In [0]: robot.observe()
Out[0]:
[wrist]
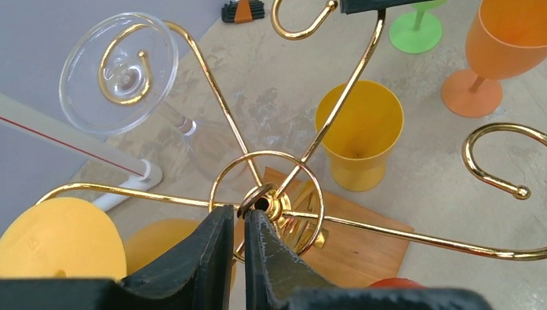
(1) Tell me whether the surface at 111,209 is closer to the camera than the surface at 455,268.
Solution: No.
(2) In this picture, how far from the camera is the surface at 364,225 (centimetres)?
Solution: 43.1 centimetres.
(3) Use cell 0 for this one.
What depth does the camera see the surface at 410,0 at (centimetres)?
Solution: 15.2 centimetres.
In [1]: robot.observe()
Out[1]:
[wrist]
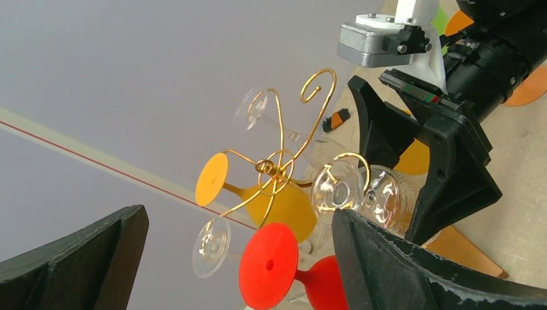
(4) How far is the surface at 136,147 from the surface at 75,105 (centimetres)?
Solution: 13.2 centimetres.
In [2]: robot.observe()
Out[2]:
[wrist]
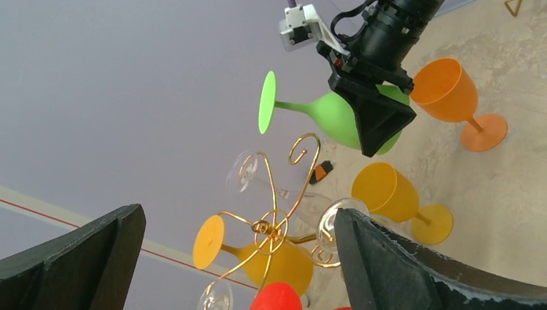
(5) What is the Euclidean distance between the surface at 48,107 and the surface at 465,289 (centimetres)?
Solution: 70.4 centimetres.
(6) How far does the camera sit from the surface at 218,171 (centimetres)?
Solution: 77.6 centimetres.
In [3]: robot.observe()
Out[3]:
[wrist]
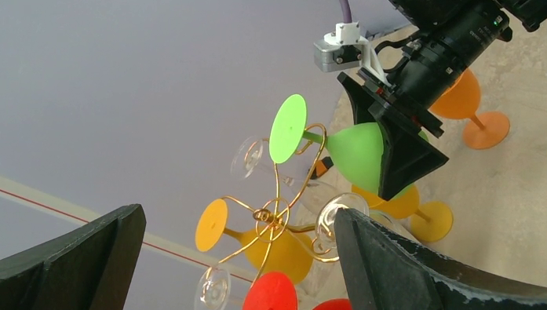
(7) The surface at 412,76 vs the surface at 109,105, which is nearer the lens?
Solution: The surface at 412,76.
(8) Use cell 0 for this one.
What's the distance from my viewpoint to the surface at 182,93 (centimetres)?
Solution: 57.8 centimetres.
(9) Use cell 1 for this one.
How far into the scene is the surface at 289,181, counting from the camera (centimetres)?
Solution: 36.5 centimetres.
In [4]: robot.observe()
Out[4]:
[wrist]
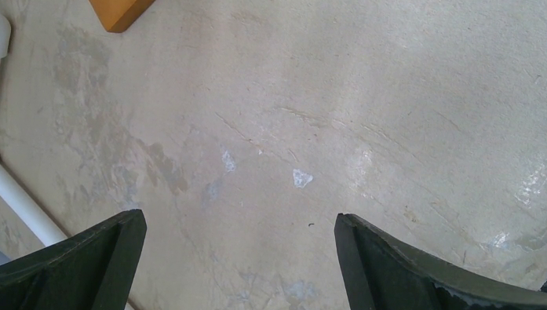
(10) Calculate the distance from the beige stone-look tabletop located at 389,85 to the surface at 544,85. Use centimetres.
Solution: 8.6 centimetres.
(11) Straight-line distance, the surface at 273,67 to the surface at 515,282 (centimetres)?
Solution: 23.2 centimetres.
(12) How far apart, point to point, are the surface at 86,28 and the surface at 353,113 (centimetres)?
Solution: 27.9 centimetres.
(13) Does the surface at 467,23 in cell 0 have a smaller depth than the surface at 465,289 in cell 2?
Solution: No.
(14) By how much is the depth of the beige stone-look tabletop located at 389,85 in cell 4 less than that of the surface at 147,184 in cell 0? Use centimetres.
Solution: 27.0 centimetres.
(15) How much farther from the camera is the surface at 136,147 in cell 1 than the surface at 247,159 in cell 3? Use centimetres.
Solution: 18.6 centimetres.
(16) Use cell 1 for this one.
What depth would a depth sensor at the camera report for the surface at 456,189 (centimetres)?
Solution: 26.2 centimetres.
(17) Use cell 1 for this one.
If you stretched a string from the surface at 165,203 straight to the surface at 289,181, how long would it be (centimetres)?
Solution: 41.9 centimetres.
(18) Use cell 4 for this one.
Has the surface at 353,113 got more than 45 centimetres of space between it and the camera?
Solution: No.
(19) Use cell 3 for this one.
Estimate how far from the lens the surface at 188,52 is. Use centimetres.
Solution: 74.3 centimetres.
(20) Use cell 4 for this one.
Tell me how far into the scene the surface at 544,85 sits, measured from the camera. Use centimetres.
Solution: 20.6 centimetres.
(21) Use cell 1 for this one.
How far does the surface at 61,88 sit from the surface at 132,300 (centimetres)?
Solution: 44.2 centimetres.
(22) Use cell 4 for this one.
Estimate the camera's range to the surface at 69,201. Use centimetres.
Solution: 41.4 centimetres.
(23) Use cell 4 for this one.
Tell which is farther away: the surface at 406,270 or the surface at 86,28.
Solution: The surface at 86,28.
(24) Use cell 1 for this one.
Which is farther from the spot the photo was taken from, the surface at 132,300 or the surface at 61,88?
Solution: The surface at 132,300.
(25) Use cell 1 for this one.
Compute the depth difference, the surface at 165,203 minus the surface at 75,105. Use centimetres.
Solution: 10.2 centimetres.
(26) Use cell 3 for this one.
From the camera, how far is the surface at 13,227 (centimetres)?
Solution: 56.2 centimetres.
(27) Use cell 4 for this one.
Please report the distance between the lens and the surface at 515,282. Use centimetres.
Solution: 23.9 centimetres.
